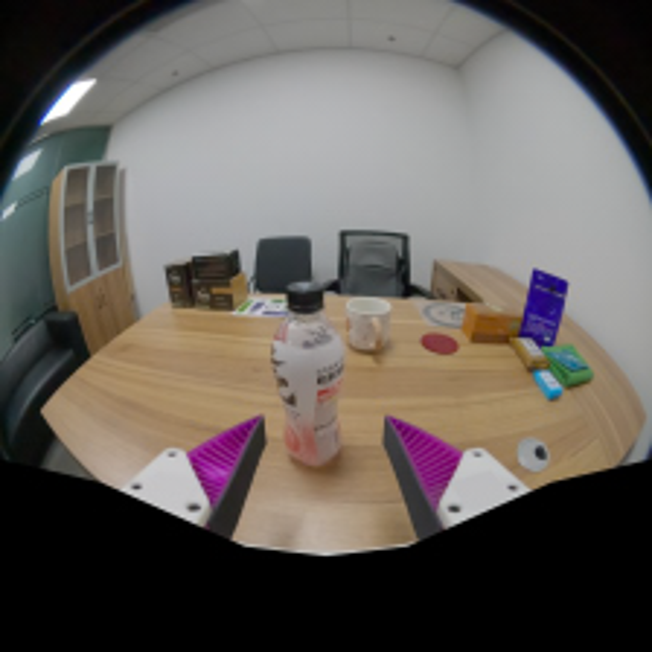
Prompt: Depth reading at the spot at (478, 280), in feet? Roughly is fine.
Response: 3 ft

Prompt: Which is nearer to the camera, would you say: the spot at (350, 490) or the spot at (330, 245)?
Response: the spot at (350, 490)

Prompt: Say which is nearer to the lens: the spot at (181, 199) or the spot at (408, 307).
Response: the spot at (408, 307)

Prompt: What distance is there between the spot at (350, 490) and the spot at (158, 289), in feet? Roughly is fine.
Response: 8 ft

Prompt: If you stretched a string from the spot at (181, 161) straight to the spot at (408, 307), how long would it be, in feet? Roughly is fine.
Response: 7 ft

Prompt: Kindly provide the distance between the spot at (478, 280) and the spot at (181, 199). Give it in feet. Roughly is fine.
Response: 7 ft

